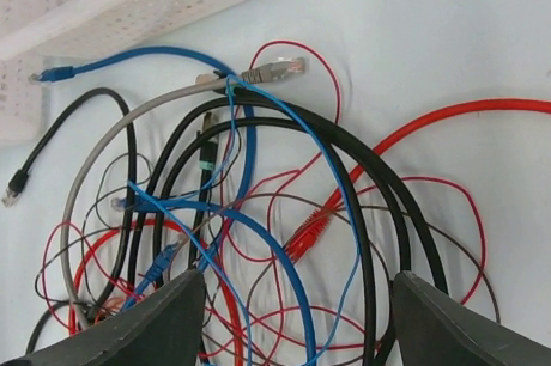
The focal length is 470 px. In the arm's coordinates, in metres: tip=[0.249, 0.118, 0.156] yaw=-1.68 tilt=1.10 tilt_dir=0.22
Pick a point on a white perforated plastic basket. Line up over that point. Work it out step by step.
White perforated plastic basket: at (28, 0)
Spot straight below the gripper: (430, 280)
Error right in the picture ≈ -0.314 m
Error up in the picture ≈ 0.238 m
Picture right, in the arm's axes = (cos(yaw), sin(yaw)) = (cos(-1.68), sin(-1.68)) = (-0.109, -0.994)
Picture up, in the arm's axes = (-sin(yaw), cos(yaw)) = (0.994, -0.109)
Move = error right * picture right + error up * picture up = -0.314 * (-0.109, -0.994) + 0.238 * (0.994, -0.109) = (0.271, 0.286) m
New position = tip + move = (0.249, 0.118) + (0.271, 0.286) = (0.520, 0.404) m
Distance to move = sqrt(0.271^2 + 0.286^2) = 0.394 m
Lined up before the move (within 0.02 m)? 0.394 >= 0.02, so no
